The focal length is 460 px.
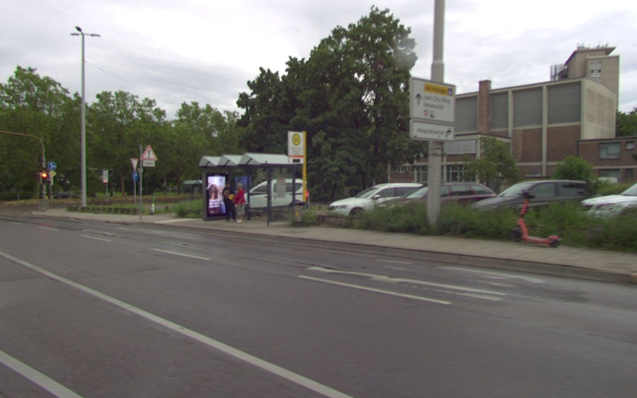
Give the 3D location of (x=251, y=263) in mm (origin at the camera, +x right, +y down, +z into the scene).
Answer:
(-1522, 1425, 10403)

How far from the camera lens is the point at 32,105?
51369 millimetres

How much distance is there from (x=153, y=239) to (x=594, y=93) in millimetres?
71807

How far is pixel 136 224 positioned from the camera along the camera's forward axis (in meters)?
22.4

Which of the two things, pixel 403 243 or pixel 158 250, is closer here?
pixel 403 243

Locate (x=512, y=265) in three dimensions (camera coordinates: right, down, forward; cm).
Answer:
(371, 123, 893)

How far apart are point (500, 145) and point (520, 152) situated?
37547 mm

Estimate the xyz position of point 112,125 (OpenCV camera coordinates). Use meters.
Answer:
(-28.85, -10.05, 63.35)

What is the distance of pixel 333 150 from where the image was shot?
42.2 metres

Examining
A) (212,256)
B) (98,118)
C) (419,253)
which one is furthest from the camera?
(98,118)

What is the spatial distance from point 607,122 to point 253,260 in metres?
79.9

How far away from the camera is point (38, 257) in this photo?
1172 centimetres

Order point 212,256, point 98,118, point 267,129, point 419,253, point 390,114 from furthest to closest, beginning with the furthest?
1. point 98,118
2. point 267,129
3. point 390,114
4. point 212,256
5. point 419,253

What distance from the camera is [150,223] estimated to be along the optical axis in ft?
72.7

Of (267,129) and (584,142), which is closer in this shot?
(267,129)

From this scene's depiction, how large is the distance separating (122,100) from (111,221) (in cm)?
4238

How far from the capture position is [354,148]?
43873 mm

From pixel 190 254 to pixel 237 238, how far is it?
3495 mm

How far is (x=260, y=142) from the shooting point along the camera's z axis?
159 ft

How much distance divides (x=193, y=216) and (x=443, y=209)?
1342cm

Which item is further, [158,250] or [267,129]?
[267,129]

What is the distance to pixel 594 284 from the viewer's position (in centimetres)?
788

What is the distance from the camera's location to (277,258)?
10.9 m
